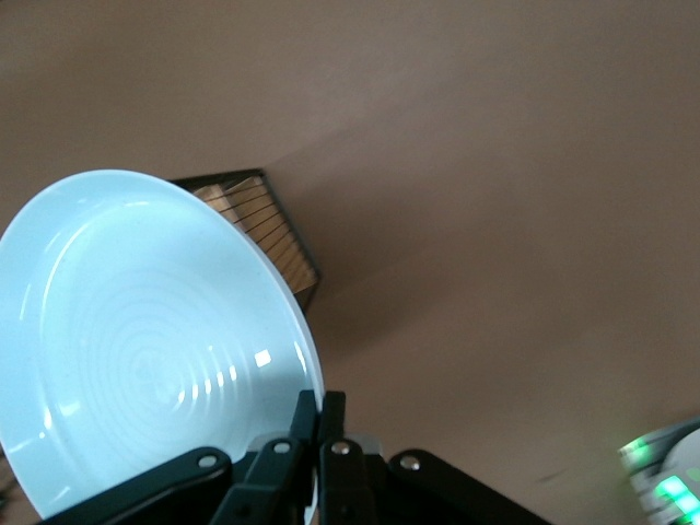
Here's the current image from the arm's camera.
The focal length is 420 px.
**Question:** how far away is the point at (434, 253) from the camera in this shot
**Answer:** roughly 53.7 cm

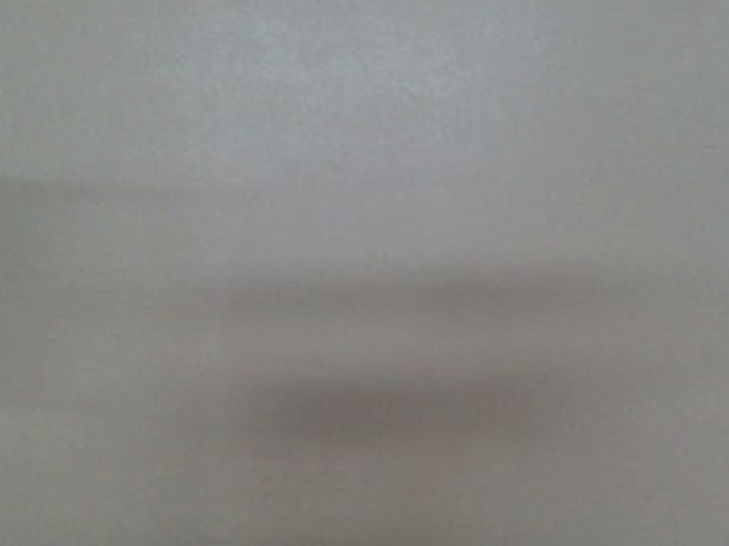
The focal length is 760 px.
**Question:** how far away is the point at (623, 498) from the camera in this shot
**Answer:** roughly 57.3 cm

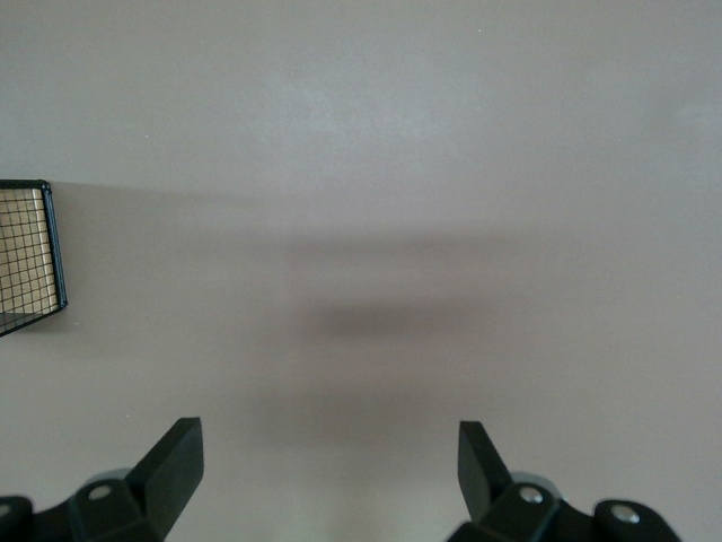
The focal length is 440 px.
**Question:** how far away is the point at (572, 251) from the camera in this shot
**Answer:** roughly 51.7 cm

